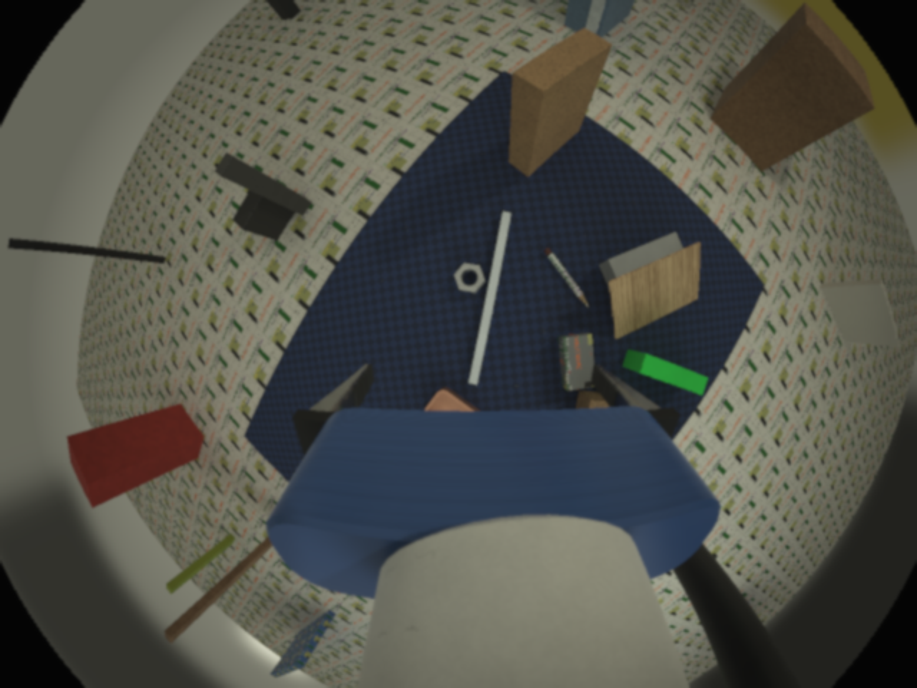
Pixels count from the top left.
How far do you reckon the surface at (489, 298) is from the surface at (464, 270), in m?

0.054

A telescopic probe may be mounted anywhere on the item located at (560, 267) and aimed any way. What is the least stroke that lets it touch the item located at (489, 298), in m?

0.058

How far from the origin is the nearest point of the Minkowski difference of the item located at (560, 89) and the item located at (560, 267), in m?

0.121

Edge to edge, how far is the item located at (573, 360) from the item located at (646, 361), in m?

0.058

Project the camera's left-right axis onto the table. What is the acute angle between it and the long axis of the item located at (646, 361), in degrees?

17

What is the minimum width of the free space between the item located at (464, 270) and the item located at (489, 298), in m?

0.007

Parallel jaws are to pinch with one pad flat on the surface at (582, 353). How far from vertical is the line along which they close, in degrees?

0

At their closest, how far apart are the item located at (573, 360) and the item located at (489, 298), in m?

0.103

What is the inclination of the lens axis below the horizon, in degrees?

82

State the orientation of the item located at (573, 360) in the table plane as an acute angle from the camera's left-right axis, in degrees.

83

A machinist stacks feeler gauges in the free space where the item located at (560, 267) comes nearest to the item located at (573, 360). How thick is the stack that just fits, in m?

0.039

